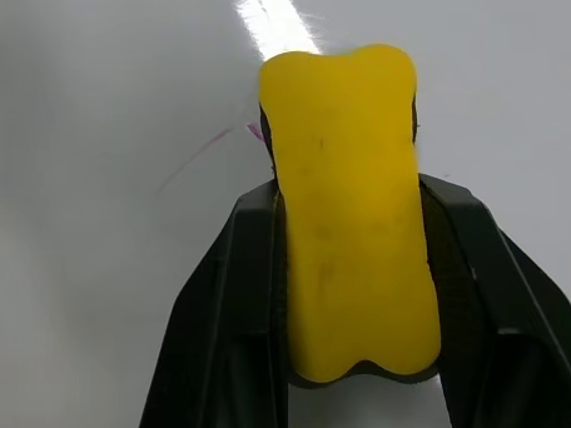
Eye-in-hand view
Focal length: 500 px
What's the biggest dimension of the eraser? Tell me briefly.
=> Best guess, 2.3 in.
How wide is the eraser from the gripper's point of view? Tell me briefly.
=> 0.9 in, roughly.
